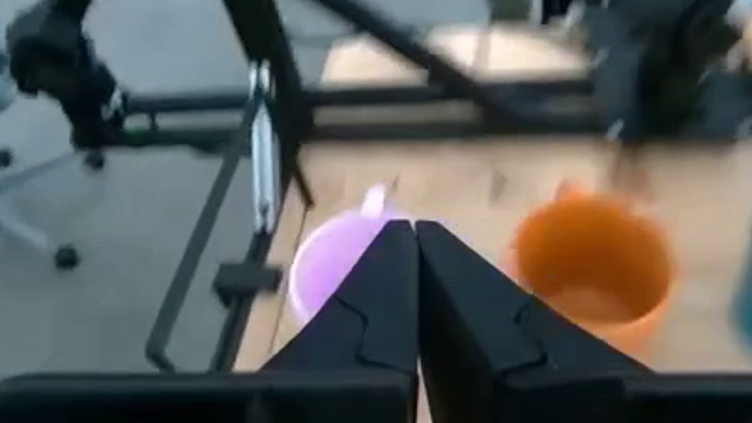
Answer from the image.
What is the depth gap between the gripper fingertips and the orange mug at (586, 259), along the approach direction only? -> 231 millimeters
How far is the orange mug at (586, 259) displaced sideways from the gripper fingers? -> 128 millimeters right
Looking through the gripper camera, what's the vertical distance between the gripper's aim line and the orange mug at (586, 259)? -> 145 millimeters down
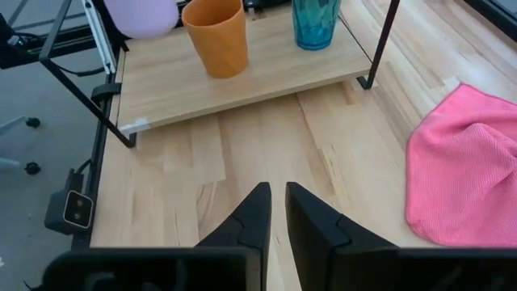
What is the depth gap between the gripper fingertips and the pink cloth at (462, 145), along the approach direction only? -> 212 millimeters
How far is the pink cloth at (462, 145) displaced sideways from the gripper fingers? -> 250 millimeters right
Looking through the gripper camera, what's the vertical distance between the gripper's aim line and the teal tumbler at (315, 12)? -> 105 millimeters up
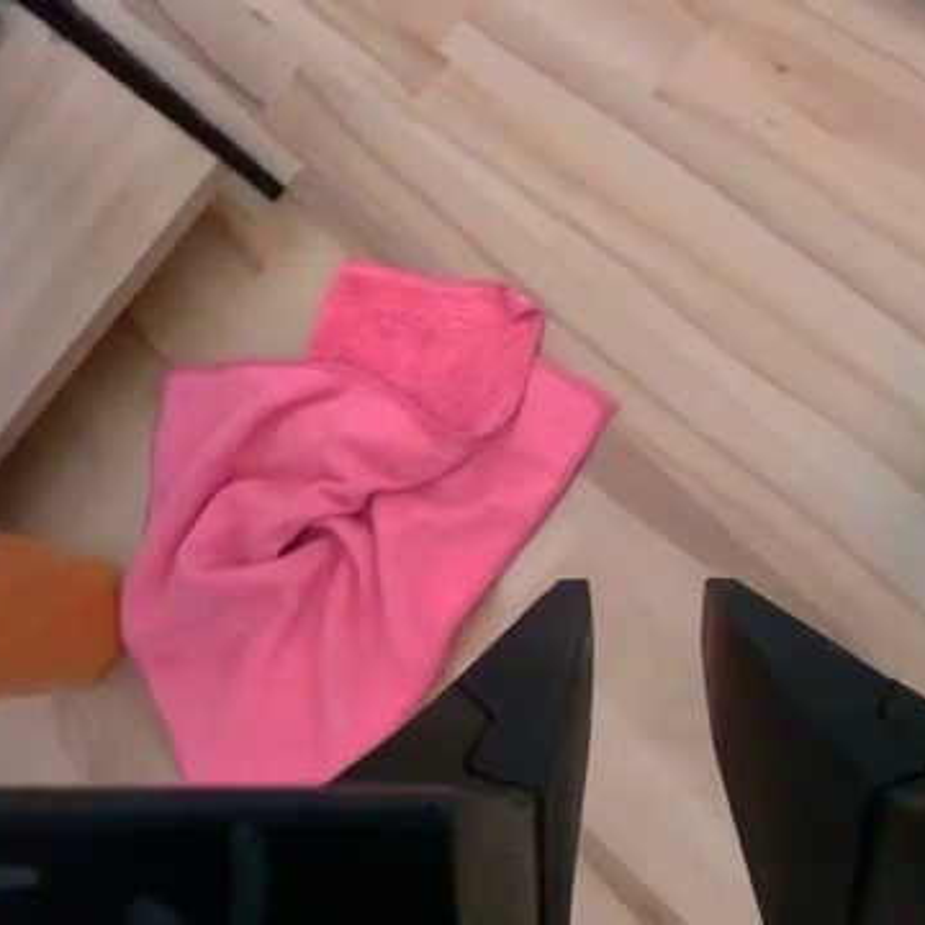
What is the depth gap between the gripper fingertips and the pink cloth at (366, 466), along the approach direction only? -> 279 millimeters
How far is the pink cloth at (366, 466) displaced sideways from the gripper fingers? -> 113 millimeters left
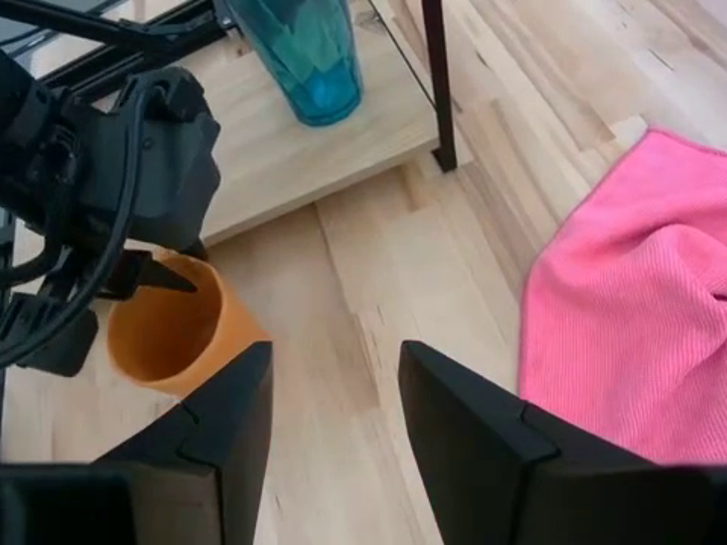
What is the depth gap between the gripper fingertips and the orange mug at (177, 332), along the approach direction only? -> 217 millimeters
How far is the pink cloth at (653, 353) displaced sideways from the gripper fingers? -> 192 millimeters right
